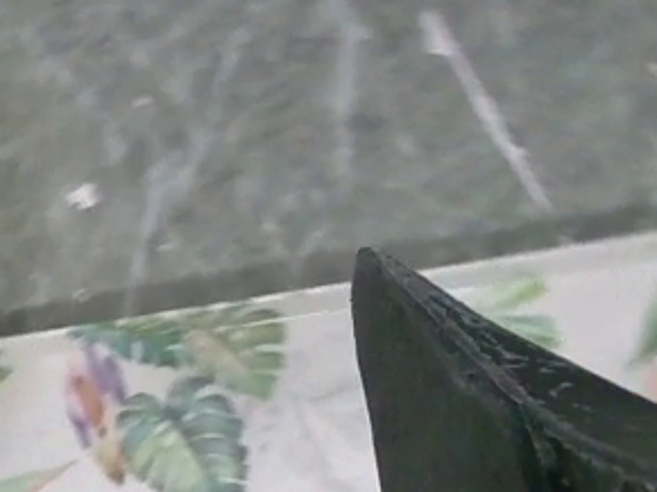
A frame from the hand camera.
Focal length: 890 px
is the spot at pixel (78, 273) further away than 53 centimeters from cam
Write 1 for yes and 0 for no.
0
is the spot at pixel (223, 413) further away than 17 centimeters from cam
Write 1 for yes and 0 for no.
1
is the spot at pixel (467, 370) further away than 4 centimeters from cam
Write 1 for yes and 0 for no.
1
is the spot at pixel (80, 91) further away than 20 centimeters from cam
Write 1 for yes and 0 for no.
1
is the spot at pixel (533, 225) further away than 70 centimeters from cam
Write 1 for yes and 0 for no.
0
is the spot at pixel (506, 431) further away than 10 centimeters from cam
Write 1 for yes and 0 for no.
0
